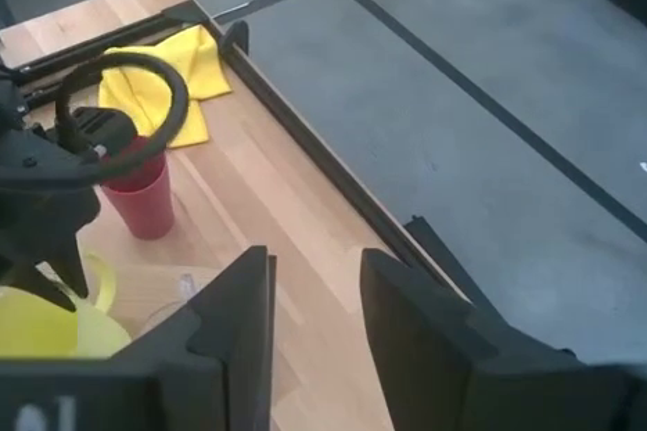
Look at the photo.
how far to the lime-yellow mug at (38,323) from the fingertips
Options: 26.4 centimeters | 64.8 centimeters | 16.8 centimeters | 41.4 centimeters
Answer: 26.4 centimeters
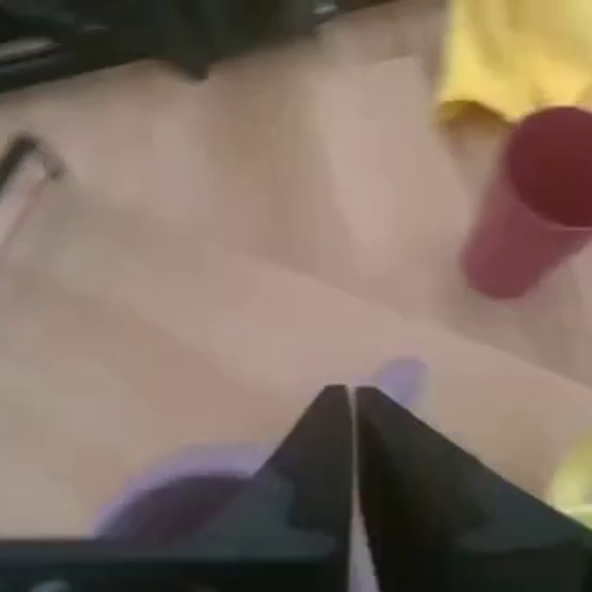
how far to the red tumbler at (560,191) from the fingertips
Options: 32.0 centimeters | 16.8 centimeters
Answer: 32.0 centimeters
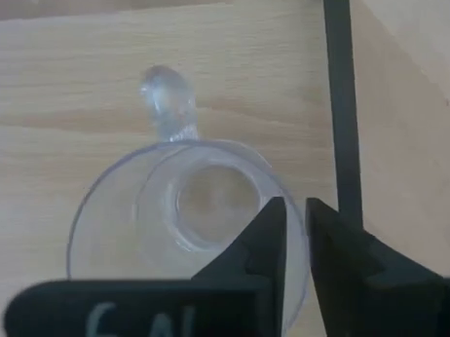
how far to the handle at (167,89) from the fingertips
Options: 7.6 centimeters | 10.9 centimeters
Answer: 10.9 centimeters
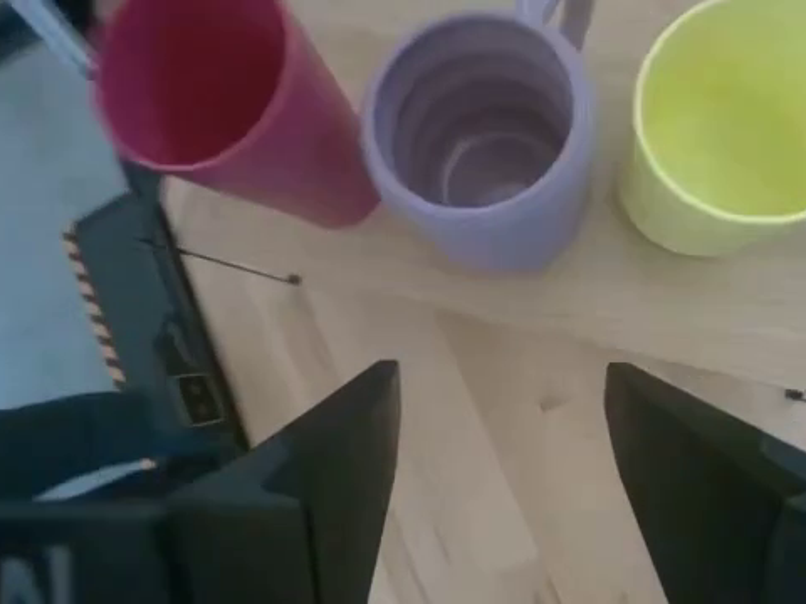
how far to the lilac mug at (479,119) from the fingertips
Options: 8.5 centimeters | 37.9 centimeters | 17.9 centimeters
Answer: 17.9 centimeters
